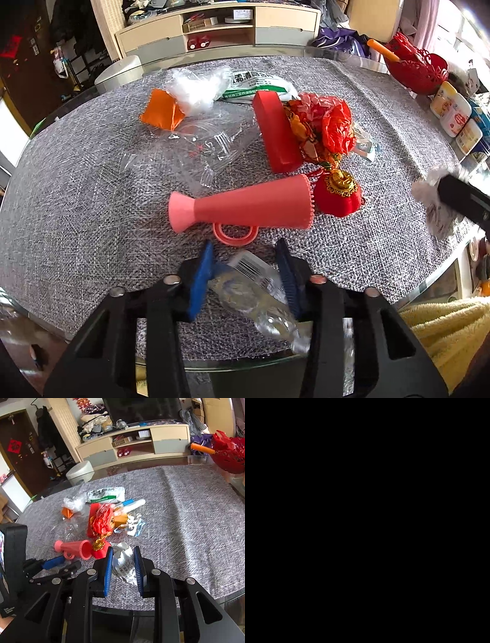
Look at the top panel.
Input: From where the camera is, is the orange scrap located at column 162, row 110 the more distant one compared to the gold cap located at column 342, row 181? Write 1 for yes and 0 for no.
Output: 1
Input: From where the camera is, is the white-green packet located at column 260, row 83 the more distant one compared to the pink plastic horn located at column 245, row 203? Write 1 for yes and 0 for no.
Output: 1
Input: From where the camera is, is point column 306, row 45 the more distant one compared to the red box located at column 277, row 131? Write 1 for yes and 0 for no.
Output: 1
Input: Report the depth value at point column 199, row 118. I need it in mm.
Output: approx. 194 millimeters
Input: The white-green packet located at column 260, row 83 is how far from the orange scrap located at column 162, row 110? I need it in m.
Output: approx. 0.120 meters
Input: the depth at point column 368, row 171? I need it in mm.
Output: approx. 159 millimeters
